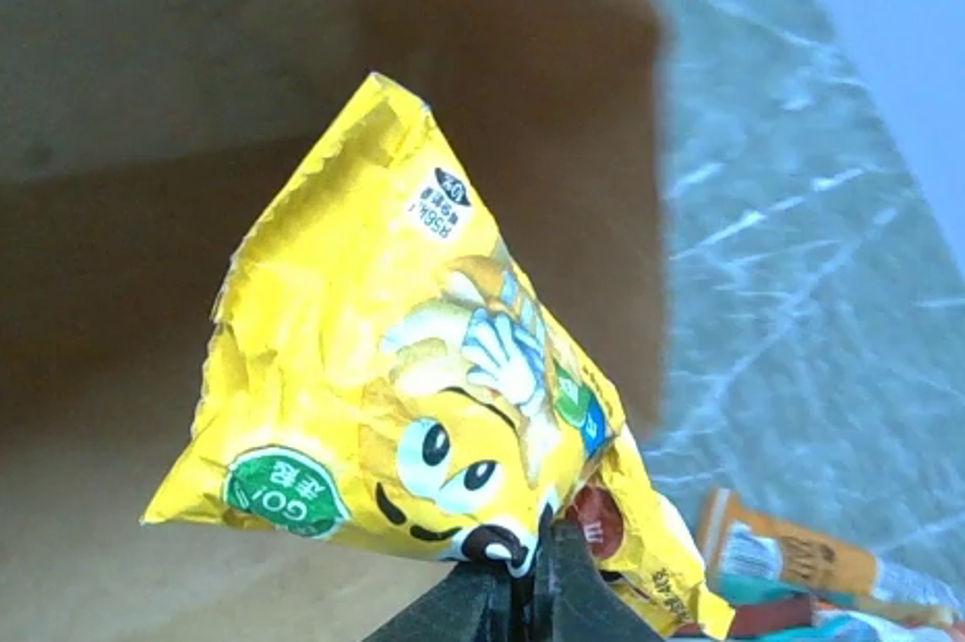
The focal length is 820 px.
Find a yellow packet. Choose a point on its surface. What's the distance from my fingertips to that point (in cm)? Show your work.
Where the fingertips would meet: pixel (551, 525), depth ≈ 14.9 cm
Yellow packet: pixel (398, 406), depth ≈ 11.0 cm
Forward = object depth − fingertip depth = 11.0 − 14.9 = -3.9 cm
Right of the fingertips ≈ -2.0 cm
Down from the fingertips ≈ -2.0 cm
Total distance = √(forward² + right² + down²) = √((-3.9)² + (-2.0)² + (-2.0)²) = 4.8 cm
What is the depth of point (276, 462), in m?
0.105
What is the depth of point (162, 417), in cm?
34.4
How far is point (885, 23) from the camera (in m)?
0.567
